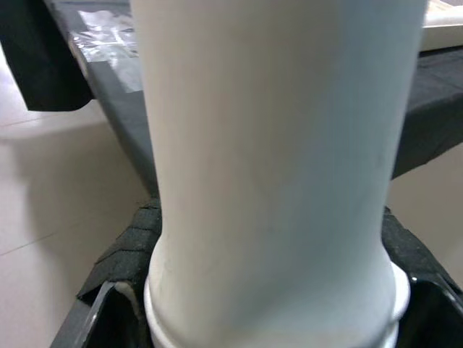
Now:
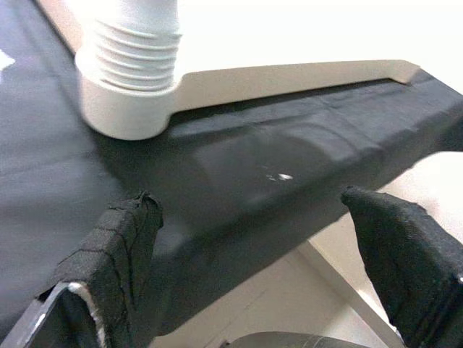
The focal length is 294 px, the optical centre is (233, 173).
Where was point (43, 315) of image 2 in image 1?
on the gripper
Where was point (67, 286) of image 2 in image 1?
on the gripper
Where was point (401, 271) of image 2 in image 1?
on the gripper
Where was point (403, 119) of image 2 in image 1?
out of view
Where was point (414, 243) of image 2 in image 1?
on the gripper
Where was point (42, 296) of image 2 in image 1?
on the gripper
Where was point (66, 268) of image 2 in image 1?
on the gripper
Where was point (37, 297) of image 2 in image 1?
on the gripper
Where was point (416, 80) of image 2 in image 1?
out of view
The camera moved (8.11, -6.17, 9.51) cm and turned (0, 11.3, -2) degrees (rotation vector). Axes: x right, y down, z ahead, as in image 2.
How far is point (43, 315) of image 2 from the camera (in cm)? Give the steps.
In image 1: it moves with the camera, so can't triangulate
Depth ~ 5.3 cm
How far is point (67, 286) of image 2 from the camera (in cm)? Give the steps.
In image 1: it moves with the camera, so can't triangulate
Depth ~ 5.7 cm
